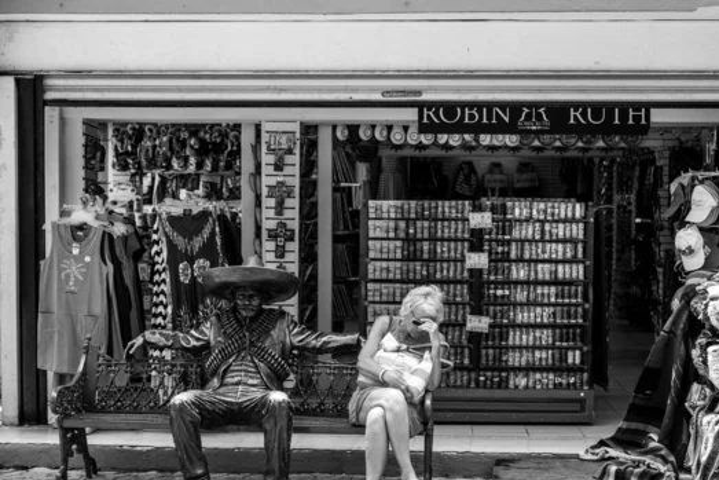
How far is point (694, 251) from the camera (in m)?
7.59
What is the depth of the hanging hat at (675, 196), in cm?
840.6
